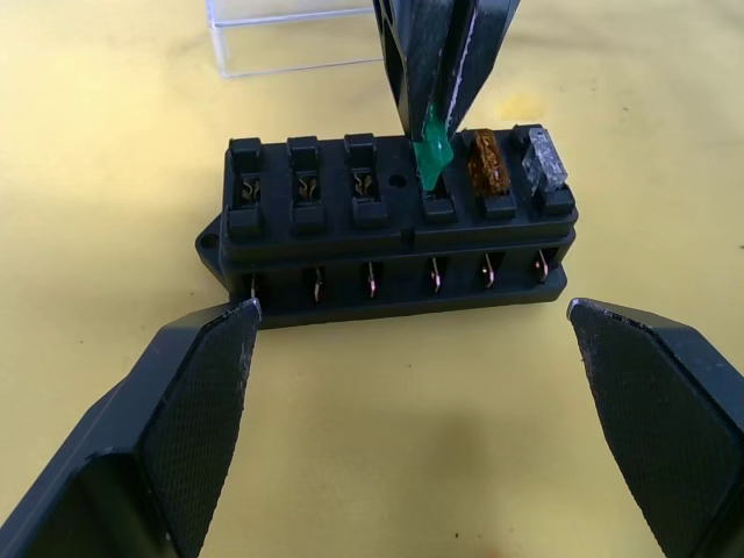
To slide the grey fuse at column 543, row 167 to the nearest side edge of the photo, which way should it move, left or right?
Right
Along a one-metre shelf, which could you line up more of, end to end: the black fuse box at column 329, row 231 or the grey fuse at column 543, row 167?
The grey fuse
Along a one-metre shelf, which could you line up fewer of, end to end: the amber-brown fuse at column 486, row 165 or the black fuse box at column 329, row 231?
The black fuse box
If a crop mistakenly cut the grey fuse at column 543, row 167 out of the photo, which half was removed, right or left?
Right
Which way should the camera turn, left or right, for the amber-brown fuse at column 486, row 165 to leave the frame before whatever is at the centre of the current view does?
Left
